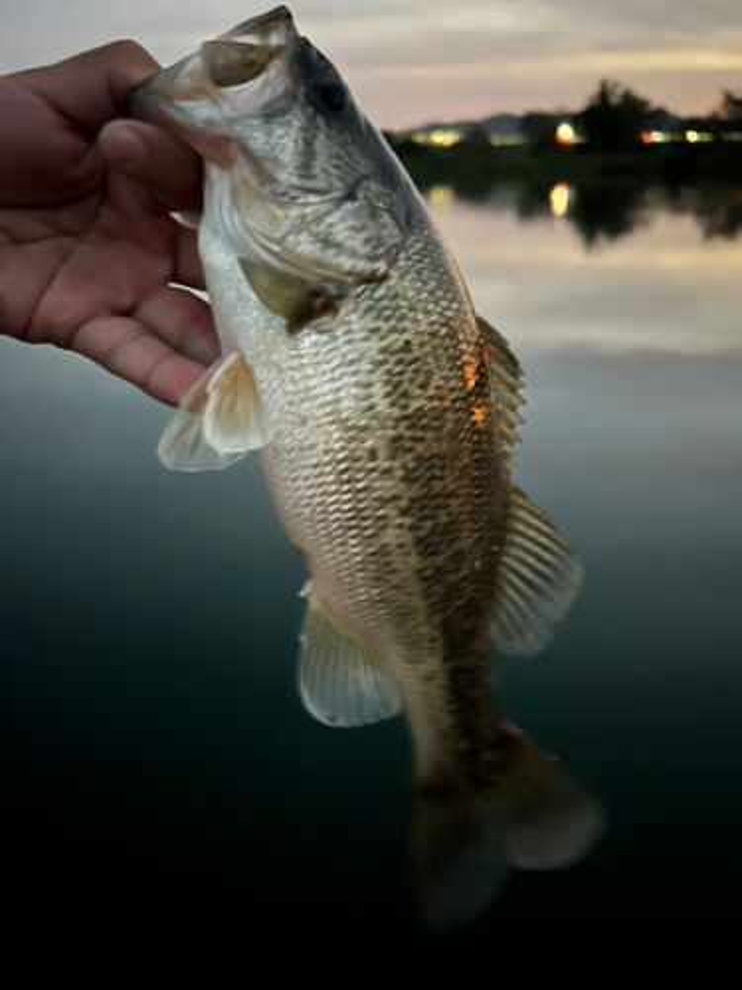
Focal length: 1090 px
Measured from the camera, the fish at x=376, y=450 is 0.373 meters away.
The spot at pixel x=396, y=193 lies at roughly 0.383 meters from the camera.
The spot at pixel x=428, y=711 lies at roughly 0.425 meters from the camera.
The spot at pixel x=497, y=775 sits 0.436 meters from the camera.
